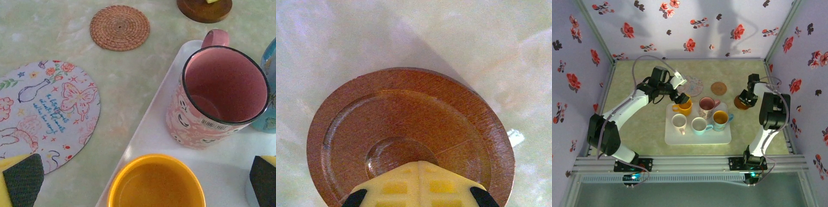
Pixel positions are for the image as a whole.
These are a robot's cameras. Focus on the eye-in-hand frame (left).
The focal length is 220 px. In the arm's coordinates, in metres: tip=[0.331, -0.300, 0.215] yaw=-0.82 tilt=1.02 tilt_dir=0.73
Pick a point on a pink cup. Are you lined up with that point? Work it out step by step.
Pink cup: at (217, 98)
Spot straight below the gripper: (139, 186)
Error right in the picture ≈ 0.106 m
Error up in the picture ≈ 0.112 m
Picture right, in the arm's axes = (cos(yaw), sin(yaw)) = (cos(-0.82), sin(-0.82)) = (0.682, -0.731)
Picture up, in the arm's axes = (-sin(yaw), cos(yaw)) = (0.731, 0.682)
Move = error right * picture right + error up * picture up = 0.106 * (0.682, -0.731) + 0.112 * (0.731, 0.682) = (0.154, -0.001) m
Target = tip + move = (0.331, -0.300) + (0.154, -0.001) = (0.485, -0.301) m
Distance to move = sqrt(0.154^2 + (-0.001)^2) = 0.154 m
Lined up (within 0.02 m)? 0.154 >= 0.02, so no
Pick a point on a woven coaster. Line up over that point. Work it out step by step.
Woven coaster: at (120, 27)
Spot straight below the gripper: (139, 186)
Error right in the picture ≈ -0.042 m
Error up in the picture ≈ 0.260 m
Picture right, in the arm's axes = (cos(yaw), sin(yaw)) = (cos(-0.82), sin(-0.82)) = (0.682, -0.731)
Picture up, in the arm's axes = (-sin(yaw), cos(yaw)) = (0.731, 0.682)
Move = error right * picture right + error up * picture up = -0.042 * (0.682, -0.731) + 0.260 * (0.731, 0.682) = (0.161, 0.208) m
Target = tip + move = (0.331, -0.300) + (0.161, 0.208) = (0.492, -0.092) m
Distance to move = sqrt(0.161^2 + 0.208^2) = 0.263 m
Already lined up (within 0.02 m)? 0.263 >= 0.02, so no
